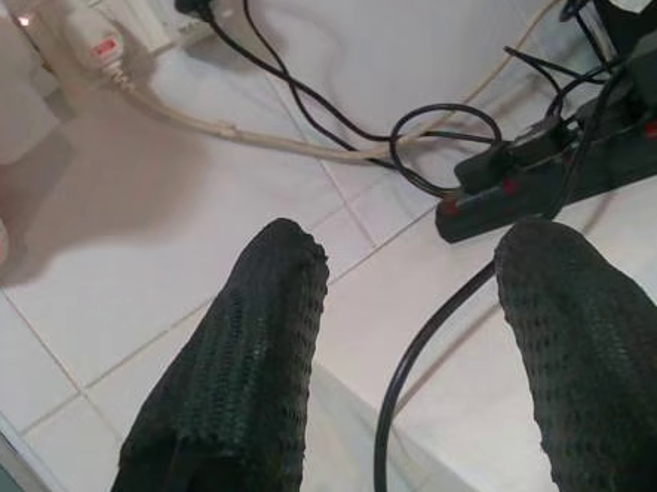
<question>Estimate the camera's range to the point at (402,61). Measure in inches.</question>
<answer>24.3 inches.</answer>
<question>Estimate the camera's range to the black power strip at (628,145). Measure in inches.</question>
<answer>15.0 inches.</answer>
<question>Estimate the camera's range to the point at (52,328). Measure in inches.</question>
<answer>20.6 inches.</answer>
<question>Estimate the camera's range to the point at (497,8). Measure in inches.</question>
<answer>25.8 inches.</answer>
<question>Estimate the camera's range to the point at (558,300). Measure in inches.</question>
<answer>3.0 inches.</answer>
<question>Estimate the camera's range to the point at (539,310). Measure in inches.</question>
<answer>3.1 inches.</answer>
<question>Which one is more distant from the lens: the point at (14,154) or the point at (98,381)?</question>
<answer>The point at (98,381).</answer>
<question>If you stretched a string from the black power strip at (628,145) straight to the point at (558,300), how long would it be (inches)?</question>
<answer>14.1 inches.</answer>
